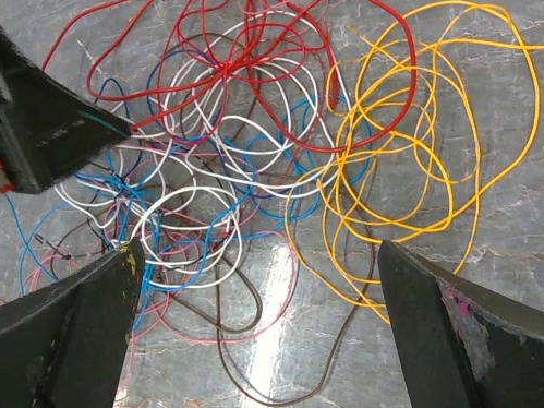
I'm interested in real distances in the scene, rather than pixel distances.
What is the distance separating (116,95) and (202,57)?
0.309ft

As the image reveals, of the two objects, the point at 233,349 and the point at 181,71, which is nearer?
the point at 233,349

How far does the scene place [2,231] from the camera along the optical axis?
41.4cm

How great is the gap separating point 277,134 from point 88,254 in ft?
0.64

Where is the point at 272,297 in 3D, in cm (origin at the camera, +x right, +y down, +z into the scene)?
(0.0, 6.7, 30.7)

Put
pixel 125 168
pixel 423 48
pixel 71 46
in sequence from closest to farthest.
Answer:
pixel 423 48
pixel 125 168
pixel 71 46

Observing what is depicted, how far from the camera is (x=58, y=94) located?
24.2 centimetres

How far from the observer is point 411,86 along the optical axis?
0.907ft

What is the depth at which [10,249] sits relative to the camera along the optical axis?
1.330 feet

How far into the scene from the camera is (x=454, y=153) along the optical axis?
11.10 inches

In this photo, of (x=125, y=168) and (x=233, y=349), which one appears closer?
(x=233, y=349)

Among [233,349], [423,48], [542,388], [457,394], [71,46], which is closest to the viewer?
[542,388]

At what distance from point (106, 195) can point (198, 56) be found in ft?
0.49

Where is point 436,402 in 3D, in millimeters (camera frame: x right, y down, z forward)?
(40, 48, 104)

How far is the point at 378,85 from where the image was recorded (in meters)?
0.31

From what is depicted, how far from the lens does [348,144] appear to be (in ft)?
0.98

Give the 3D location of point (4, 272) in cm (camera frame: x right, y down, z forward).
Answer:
(-25.5, 6.5, 40.2)

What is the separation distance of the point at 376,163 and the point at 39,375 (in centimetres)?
25.4

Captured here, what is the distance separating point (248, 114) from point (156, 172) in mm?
93

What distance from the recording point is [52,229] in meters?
0.39

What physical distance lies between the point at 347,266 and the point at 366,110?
0.365 feet

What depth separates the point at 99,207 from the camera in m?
0.38

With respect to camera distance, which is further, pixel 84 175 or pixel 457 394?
pixel 84 175
